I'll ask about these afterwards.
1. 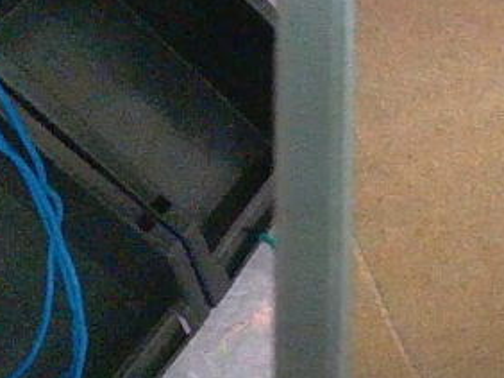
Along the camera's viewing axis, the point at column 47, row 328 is 34.1 cm out.
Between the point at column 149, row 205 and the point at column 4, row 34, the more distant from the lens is the point at column 4, row 34.
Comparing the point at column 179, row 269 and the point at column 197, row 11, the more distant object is the point at column 197, row 11.
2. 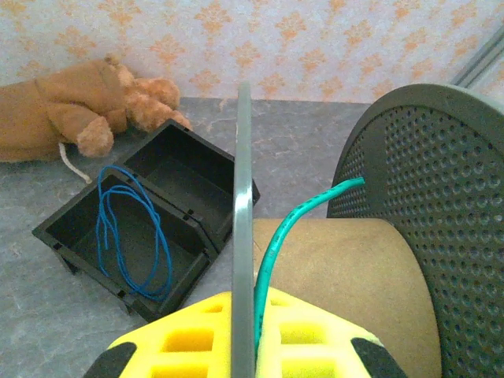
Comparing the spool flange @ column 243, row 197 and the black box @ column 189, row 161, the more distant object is the black box.
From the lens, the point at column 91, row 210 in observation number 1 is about 30.1 cm away.
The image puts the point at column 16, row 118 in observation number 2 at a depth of 39.3 cm.
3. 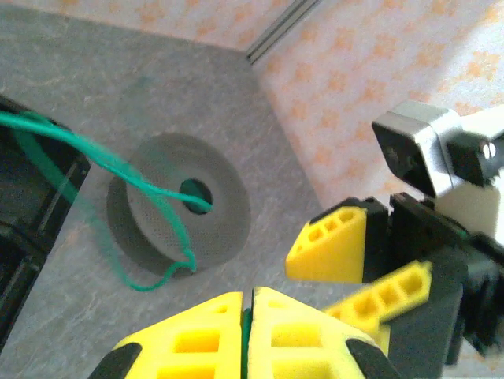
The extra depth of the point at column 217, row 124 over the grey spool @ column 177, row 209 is 22.8 cm.
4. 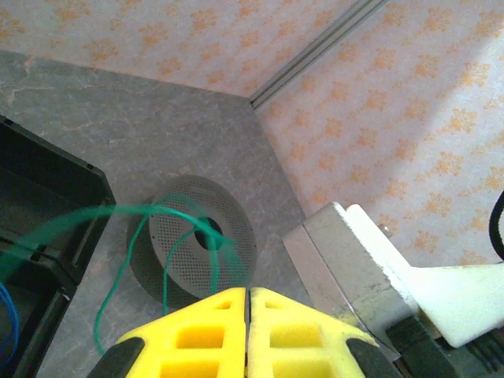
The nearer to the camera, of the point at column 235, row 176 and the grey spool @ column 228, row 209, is the grey spool @ column 228, row 209.
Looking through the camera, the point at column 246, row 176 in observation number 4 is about 72.3 cm away.
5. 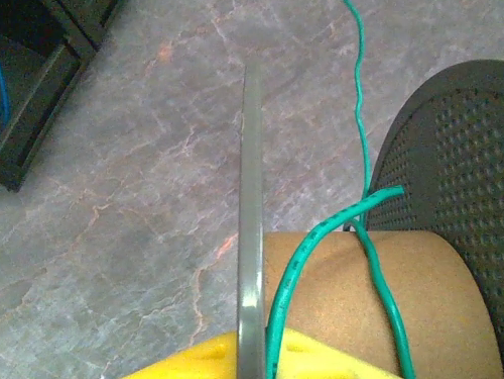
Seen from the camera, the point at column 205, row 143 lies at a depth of 35.4 cm.
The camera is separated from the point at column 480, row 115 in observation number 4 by 63.9 cm.
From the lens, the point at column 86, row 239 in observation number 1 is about 33.0 cm away.
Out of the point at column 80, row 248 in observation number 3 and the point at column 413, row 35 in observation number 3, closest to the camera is the point at column 80, row 248 in observation number 3.
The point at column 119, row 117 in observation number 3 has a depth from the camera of 47.9 cm.
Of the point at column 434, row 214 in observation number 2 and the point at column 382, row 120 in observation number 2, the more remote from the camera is the point at column 382, row 120 in observation number 2.
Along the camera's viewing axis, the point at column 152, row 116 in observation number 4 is 59.3 cm out.
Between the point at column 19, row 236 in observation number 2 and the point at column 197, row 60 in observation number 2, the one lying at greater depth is the point at column 197, row 60 in observation number 2.
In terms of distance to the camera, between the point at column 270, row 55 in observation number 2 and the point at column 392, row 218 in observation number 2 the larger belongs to the point at column 270, row 55 in observation number 2.
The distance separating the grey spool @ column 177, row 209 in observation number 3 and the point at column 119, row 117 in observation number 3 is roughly 18.9 cm.
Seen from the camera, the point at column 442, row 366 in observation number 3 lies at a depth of 14.8 cm.
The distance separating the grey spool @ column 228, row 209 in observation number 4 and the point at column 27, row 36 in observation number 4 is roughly 39.2 cm.
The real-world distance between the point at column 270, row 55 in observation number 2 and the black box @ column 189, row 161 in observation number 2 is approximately 26.7 cm.
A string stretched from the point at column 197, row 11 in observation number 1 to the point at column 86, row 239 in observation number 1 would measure 13.0 cm.
